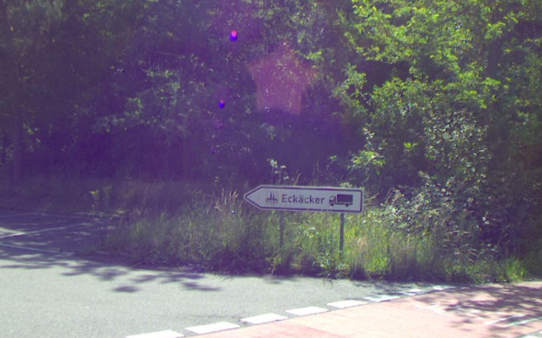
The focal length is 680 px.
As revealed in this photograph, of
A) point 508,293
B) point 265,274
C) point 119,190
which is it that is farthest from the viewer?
point 119,190

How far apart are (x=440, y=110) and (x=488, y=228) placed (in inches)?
189

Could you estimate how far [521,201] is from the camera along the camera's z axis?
51.6 ft

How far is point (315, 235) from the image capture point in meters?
11.0

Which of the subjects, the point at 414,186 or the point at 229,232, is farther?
the point at 414,186

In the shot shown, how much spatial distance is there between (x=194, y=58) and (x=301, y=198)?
11.2 metres

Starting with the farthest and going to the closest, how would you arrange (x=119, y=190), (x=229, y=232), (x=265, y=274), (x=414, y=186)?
(x=119, y=190), (x=414, y=186), (x=229, y=232), (x=265, y=274)

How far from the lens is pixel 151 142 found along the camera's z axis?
890 inches

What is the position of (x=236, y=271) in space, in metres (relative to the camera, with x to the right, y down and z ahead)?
(-0.53, 1.48, 10.23)

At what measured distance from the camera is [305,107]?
789 inches

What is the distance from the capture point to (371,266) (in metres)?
10.3

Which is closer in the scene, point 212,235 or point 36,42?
point 212,235

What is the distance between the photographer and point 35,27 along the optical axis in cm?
1883

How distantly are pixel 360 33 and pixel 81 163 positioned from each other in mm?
11366

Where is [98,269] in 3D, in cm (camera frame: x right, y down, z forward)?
(-253, 142, 974)

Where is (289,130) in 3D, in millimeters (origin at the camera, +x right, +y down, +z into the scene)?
(503, -1066, 19774)

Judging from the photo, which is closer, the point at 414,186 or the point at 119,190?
the point at 414,186

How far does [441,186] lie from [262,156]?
8232 mm

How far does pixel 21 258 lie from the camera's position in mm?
10303

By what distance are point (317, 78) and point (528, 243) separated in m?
8.18

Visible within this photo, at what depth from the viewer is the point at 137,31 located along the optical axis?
61.9ft

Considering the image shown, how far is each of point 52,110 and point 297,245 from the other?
35.5ft

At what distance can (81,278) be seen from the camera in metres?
8.88
